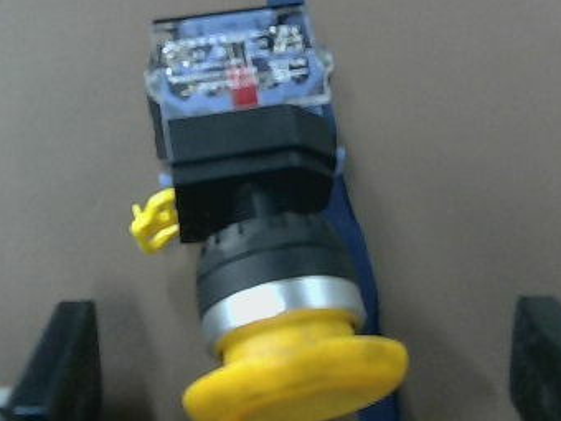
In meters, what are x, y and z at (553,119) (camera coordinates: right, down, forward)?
(0.065, -0.022, 0.185)

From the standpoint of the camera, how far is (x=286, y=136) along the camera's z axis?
0.467ft

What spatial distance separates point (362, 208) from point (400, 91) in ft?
0.107

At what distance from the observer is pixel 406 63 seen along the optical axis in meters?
0.189

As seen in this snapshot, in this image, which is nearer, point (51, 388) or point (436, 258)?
point (51, 388)

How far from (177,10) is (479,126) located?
79 mm

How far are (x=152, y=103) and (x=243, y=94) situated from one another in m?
0.020

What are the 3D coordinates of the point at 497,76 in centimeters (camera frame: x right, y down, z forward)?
(5.3, -3.3, 18.9)

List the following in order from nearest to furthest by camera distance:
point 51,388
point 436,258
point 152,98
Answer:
point 51,388 < point 152,98 < point 436,258

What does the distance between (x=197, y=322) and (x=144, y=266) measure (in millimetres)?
16

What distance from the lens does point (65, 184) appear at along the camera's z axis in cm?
16.9

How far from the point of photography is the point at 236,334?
13.0 cm

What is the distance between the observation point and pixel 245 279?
0.434ft

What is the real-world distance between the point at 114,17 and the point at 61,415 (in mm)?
101

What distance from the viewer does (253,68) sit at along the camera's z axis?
0.150 meters

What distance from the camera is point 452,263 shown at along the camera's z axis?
169 millimetres

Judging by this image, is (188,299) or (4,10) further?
(4,10)

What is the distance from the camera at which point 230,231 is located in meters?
0.138

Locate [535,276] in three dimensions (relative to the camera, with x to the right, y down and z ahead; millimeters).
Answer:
(54, 14, 170)

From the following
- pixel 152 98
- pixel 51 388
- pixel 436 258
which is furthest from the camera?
pixel 436 258

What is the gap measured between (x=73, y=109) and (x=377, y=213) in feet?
0.241

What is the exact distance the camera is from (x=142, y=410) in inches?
5.99
